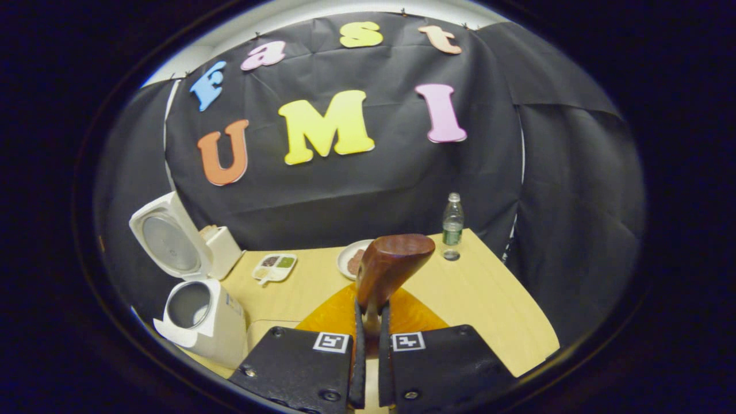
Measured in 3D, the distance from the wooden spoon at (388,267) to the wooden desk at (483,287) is 48 cm.
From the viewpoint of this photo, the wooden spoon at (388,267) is 8 cm away.
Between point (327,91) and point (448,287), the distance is 91 cm.
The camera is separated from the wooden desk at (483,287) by 39 cm.
